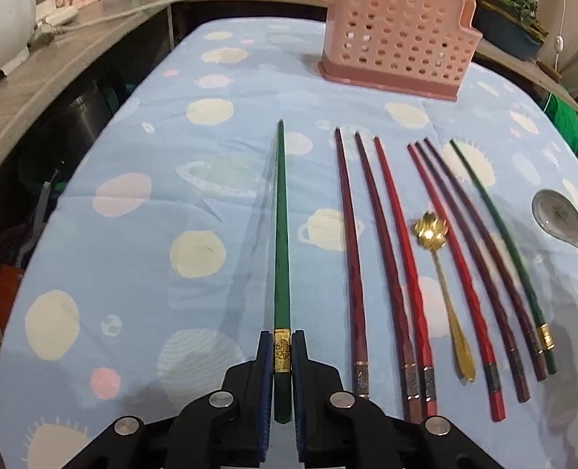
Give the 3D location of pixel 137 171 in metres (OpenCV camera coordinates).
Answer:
(-0.119, -0.051, 0.221)

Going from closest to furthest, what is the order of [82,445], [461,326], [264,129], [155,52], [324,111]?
1. [82,445]
2. [461,326]
3. [264,129]
4. [324,111]
5. [155,52]

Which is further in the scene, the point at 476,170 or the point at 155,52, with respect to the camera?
the point at 155,52

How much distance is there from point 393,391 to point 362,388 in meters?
0.020

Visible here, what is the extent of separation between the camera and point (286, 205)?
197 millimetres

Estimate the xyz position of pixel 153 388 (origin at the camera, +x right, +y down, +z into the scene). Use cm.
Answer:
(-7.2, 8.0, 13.7)

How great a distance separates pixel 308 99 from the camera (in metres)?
0.295

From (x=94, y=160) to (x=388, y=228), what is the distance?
24.9 cm

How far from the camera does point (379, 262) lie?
0.635ft

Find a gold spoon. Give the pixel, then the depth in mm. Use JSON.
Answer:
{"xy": [442, 280], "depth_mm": 190}

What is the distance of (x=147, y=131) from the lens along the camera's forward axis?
0.251 meters

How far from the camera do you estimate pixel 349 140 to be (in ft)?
0.859

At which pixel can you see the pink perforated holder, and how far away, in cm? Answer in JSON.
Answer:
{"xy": [399, 41], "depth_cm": 28.0}

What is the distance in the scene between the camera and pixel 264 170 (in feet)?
0.757

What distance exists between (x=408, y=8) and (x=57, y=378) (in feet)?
1.414

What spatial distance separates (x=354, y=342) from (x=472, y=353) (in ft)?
0.273

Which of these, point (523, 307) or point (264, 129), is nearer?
point (523, 307)

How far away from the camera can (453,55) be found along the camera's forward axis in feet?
0.954

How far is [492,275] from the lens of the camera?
197 mm
